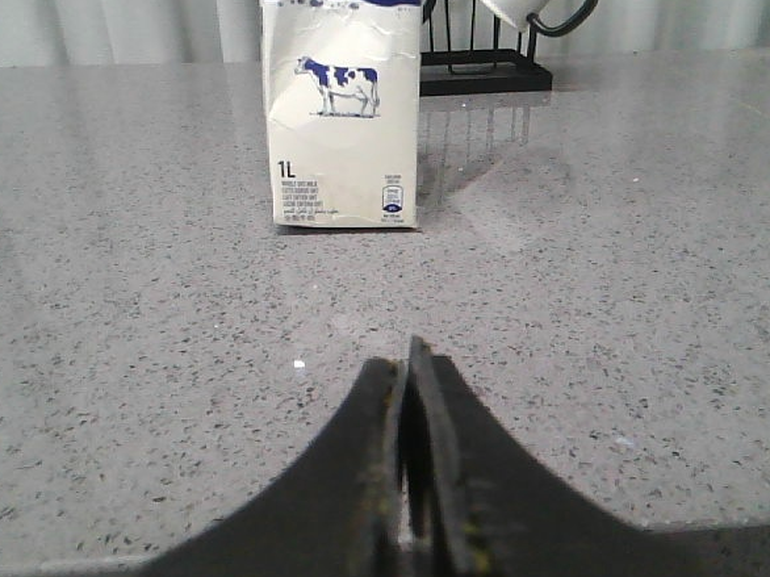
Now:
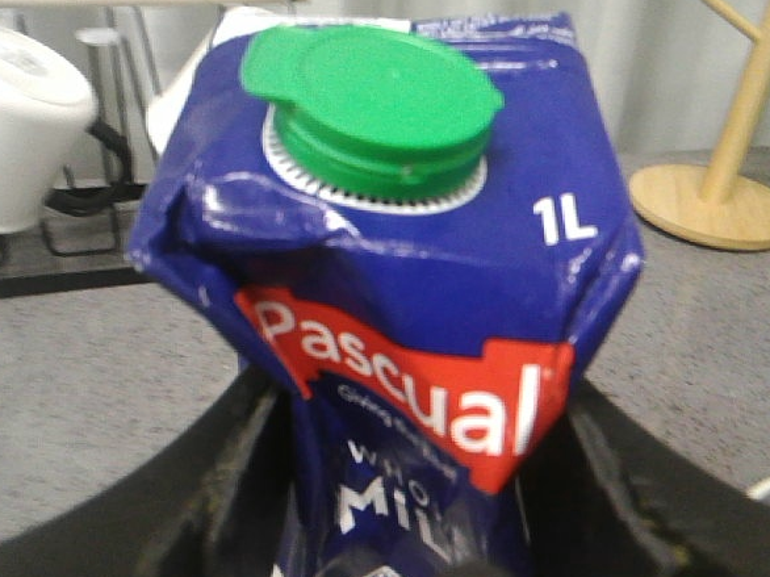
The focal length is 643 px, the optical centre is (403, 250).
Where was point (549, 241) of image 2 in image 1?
out of view
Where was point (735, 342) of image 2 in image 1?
out of view
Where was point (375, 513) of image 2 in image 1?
out of view
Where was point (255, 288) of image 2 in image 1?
out of view
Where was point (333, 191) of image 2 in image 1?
out of view
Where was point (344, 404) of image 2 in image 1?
out of view
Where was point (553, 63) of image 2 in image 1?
out of view
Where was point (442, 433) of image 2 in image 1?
out of view
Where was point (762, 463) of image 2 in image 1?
out of view
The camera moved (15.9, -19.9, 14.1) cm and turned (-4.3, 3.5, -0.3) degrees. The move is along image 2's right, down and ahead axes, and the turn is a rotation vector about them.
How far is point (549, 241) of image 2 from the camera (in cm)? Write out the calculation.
In image 1: out of view, so can't triangulate
Depth ≈ 7.5 cm
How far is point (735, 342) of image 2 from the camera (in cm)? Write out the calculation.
In image 1: out of view, so can't triangulate
Depth ≈ 38.5 cm
